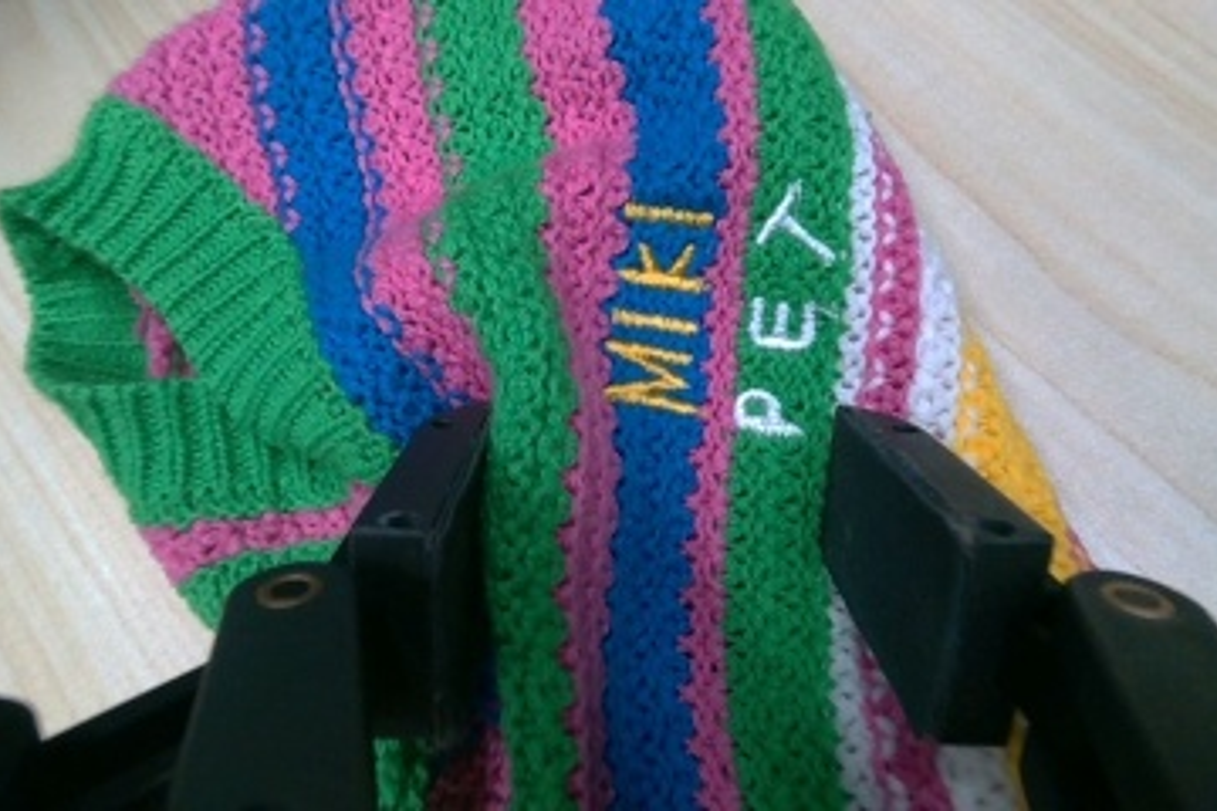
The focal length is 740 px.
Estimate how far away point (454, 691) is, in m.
0.075
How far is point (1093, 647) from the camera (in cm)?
5.7
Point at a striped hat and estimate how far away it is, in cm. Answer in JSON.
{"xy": [400, 211], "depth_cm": 10.4}
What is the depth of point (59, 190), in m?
0.109
